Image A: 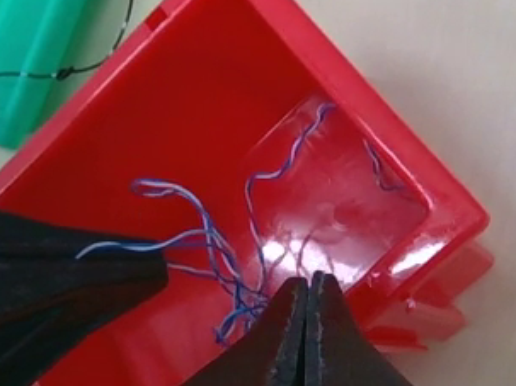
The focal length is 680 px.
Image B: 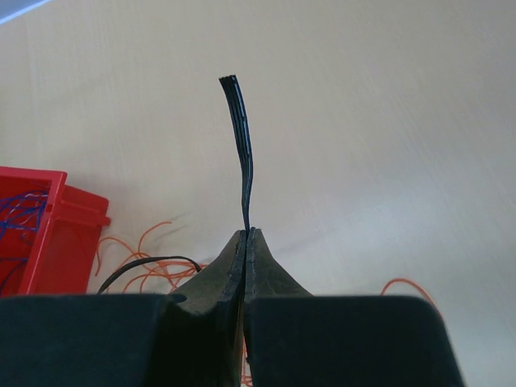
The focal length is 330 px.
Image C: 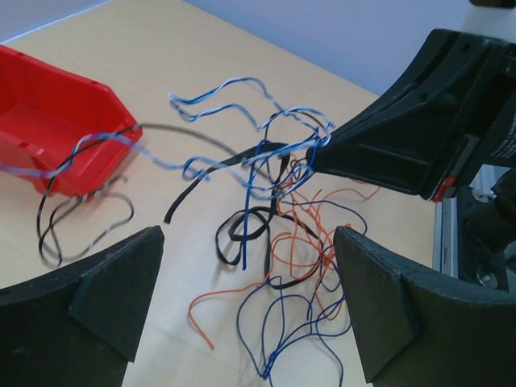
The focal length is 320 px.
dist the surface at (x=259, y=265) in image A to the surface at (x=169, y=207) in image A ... 4.1 cm
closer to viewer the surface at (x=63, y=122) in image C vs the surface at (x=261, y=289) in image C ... The surface at (x=261, y=289) in image C
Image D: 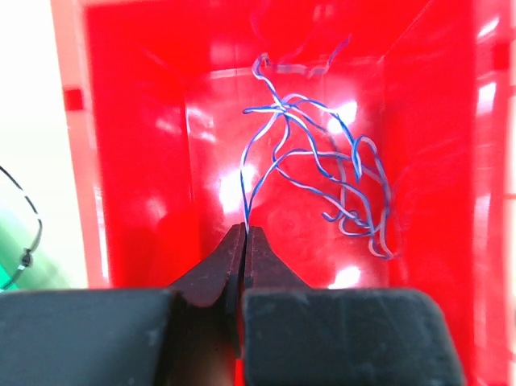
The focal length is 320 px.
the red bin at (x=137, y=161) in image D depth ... 11.0 cm
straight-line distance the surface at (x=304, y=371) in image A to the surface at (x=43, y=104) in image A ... 25.7 cm
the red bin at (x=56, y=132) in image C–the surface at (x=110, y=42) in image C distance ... 23.3 cm
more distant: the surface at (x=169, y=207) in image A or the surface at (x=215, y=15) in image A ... The surface at (x=169, y=207) in image A
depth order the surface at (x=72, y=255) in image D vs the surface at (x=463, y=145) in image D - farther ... The surface at (x=72, y=255) in image D
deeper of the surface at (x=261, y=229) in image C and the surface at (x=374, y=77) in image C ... The surface at (x=374, y=77) in image C
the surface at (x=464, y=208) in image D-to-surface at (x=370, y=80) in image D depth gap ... 5.4 cm
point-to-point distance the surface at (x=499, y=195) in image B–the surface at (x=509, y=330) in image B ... 11.0 cm
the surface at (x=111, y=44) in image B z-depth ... 42.7 cm
